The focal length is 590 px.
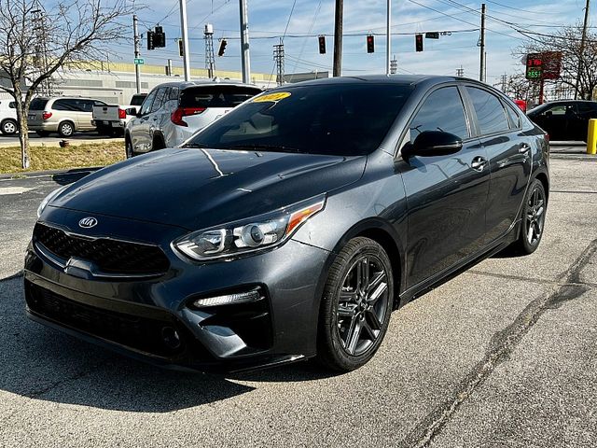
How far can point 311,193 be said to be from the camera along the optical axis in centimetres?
296

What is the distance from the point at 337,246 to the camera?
2.89m

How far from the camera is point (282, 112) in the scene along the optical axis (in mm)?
4242

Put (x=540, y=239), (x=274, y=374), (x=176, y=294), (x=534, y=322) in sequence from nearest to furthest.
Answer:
(x=176, y=294) → (x=274, y=374) → (x=534, y=322) → (x=540, y=239)

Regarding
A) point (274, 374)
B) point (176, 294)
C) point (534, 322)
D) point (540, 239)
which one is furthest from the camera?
point (540, 239)

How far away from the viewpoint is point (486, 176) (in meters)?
4.30

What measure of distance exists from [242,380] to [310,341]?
49cm

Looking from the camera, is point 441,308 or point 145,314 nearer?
point 145,314

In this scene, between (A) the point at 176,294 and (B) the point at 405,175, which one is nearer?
(A) the point at 176,294

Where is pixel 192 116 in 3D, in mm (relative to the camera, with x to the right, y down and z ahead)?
(-1637, -1666, 9117)

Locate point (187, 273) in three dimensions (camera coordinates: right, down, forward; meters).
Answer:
(-0.49, 0.21, 2.59)

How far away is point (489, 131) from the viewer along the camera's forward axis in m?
4.63

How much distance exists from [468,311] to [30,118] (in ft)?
77.8

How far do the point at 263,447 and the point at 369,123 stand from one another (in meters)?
2.12

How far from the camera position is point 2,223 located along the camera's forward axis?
22.6ft

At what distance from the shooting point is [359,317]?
124 inches

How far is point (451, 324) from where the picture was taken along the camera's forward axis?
3834mm

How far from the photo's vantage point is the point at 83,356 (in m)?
3.32

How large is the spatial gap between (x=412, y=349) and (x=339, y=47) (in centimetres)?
2228

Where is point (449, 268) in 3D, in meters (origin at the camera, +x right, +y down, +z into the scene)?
(1.02, 0.30, 3.99)

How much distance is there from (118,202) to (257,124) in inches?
59.2

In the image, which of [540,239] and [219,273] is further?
[540,239]

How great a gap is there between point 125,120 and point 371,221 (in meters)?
20.8
